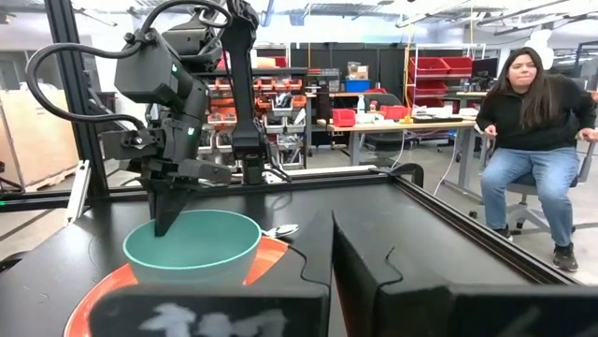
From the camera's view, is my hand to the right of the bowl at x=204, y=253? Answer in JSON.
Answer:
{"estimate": true}
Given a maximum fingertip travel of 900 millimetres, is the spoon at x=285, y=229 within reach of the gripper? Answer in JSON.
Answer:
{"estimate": true}
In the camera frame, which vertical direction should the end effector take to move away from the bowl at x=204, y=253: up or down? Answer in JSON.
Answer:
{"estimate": "up"}
